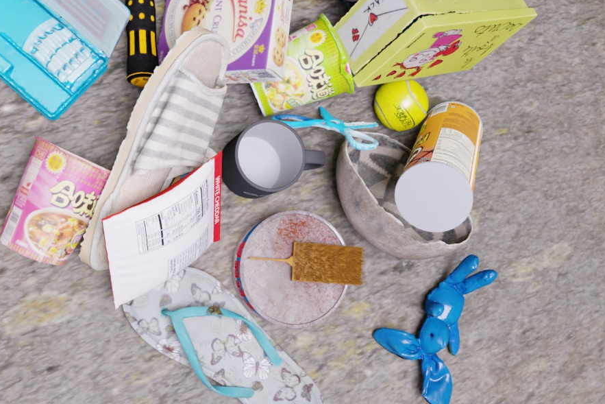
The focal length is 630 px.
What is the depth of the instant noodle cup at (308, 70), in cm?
72.7
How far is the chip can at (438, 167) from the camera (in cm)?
70.7
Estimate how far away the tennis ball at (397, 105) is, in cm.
77.8
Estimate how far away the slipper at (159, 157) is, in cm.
63.3
